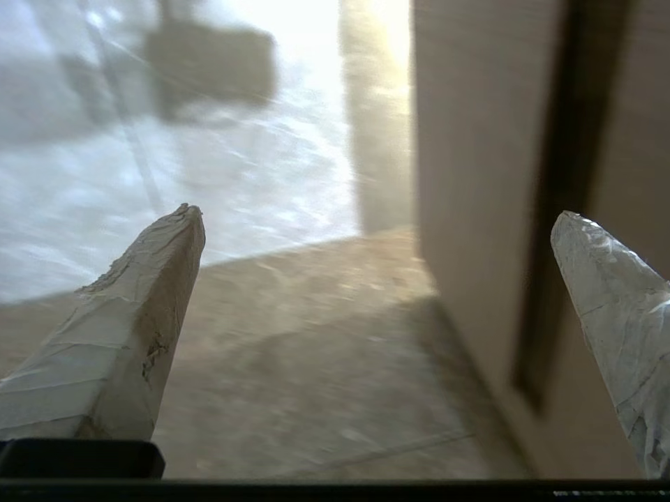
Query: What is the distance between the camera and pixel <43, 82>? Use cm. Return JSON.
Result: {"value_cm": 63.9}
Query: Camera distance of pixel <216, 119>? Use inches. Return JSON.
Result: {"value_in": 27.7}
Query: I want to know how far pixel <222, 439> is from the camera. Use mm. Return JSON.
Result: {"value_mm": 547}
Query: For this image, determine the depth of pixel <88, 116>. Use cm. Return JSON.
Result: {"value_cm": 67.2}
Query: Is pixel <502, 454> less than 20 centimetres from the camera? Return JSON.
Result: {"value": false}
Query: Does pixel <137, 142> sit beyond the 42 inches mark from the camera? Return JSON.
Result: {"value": false}
